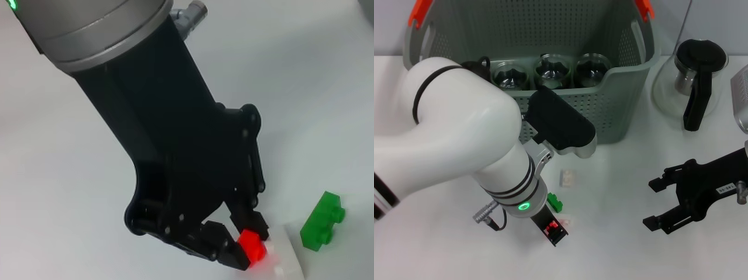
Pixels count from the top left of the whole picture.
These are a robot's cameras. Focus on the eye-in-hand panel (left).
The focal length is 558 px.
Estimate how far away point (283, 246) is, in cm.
31.5
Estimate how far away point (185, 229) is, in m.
0.253
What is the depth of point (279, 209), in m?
0.341
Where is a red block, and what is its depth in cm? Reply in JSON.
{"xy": [250, 244], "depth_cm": 31.5}
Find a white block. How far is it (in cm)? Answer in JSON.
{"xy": [289, 265], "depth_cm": 30.9}
